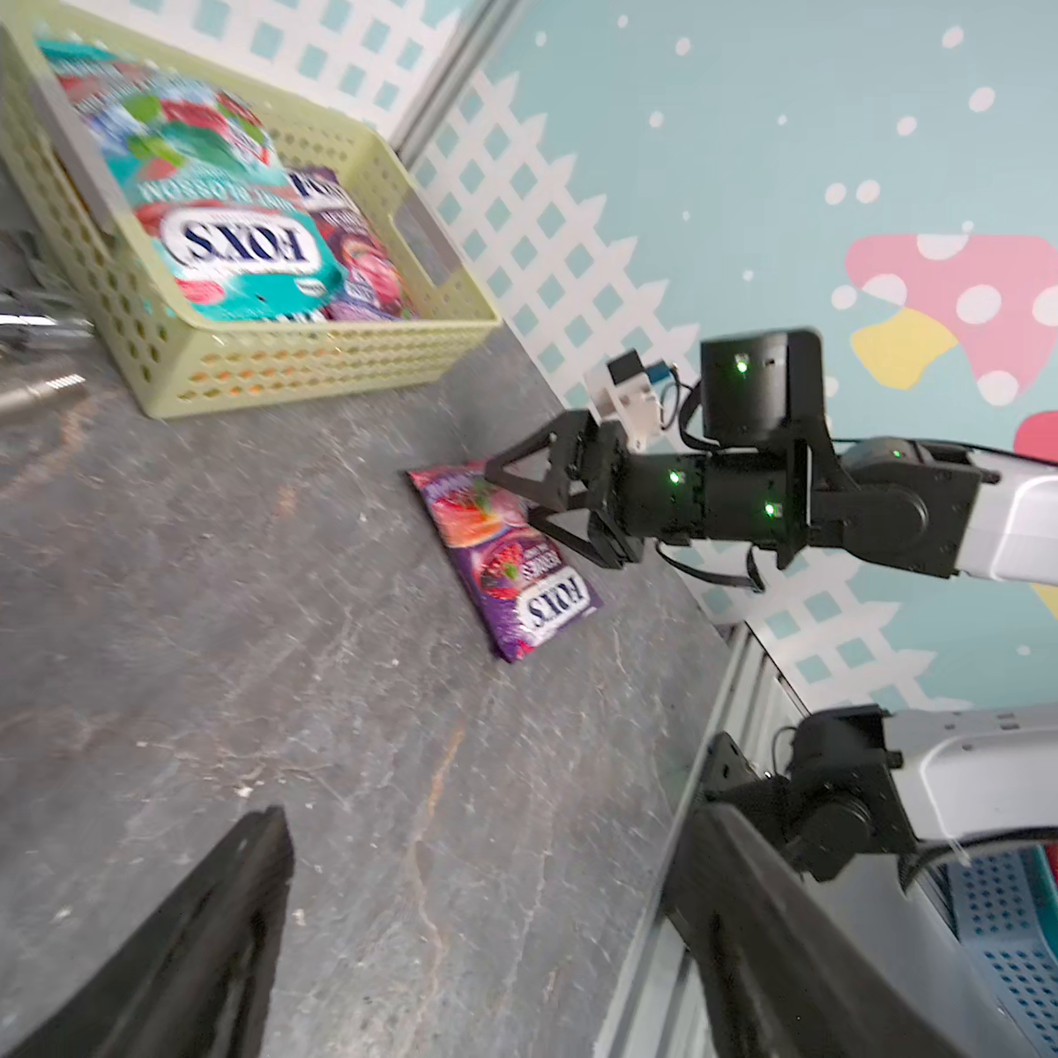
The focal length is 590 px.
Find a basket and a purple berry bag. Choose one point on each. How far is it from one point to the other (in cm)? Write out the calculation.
Basket: pixel (195, 365), depth ~ 30.2 cm
Purple berry bag: pixel (530, 592), depth ~ 43.8 cm
Offset in the image plane ~ 22.3 cm
Depth offset = 43.8 - 30.2 = 13.6 cm
Total distance = sqrt(offset in the image plane**2 + depth offset**2) = sqrt(22.3**2 + 13.6**2) = 26.1 cm
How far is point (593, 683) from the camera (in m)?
0.47
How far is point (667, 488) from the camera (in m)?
0.40
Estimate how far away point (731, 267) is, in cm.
64.7
